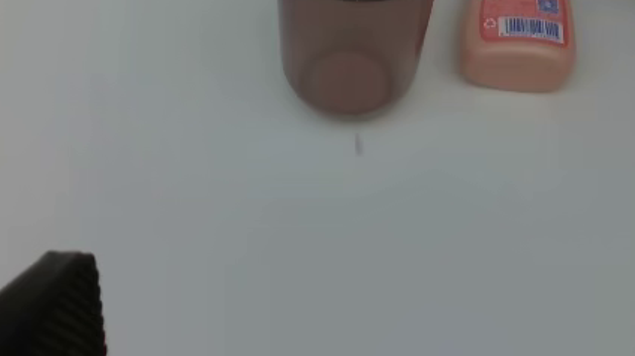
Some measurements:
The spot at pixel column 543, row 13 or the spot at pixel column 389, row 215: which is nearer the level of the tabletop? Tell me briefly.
The spot at pixel column 389, row 215 is lower.
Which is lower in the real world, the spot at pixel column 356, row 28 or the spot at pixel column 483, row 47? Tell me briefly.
It's the spot at pixel column 483, row 47.
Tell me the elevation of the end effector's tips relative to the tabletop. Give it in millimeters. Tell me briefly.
The tips are 238 millimetres up.
